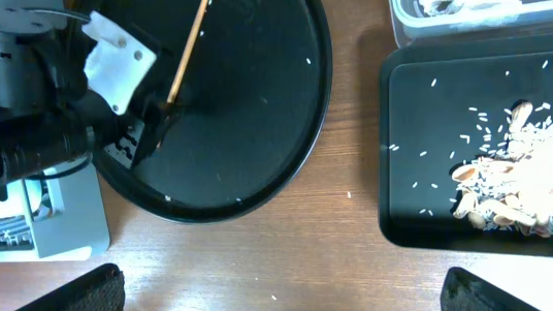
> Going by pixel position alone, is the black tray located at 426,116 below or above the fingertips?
above
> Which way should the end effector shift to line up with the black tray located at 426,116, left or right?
right
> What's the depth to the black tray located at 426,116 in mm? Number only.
339
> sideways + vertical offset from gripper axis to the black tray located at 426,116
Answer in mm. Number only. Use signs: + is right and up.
[146, -29]
